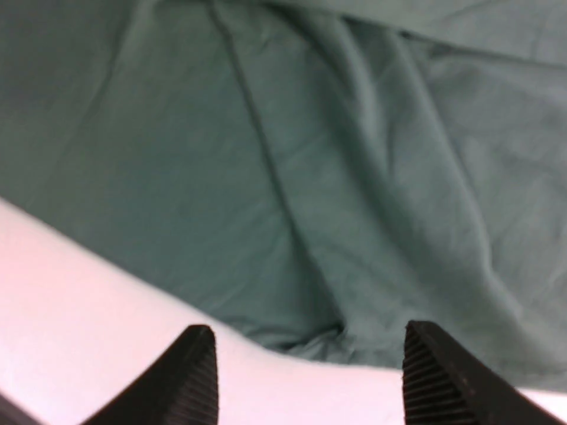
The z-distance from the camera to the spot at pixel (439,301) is 32 cm.
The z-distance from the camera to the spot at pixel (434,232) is 33 cm.
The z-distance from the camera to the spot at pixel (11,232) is 36 cm.
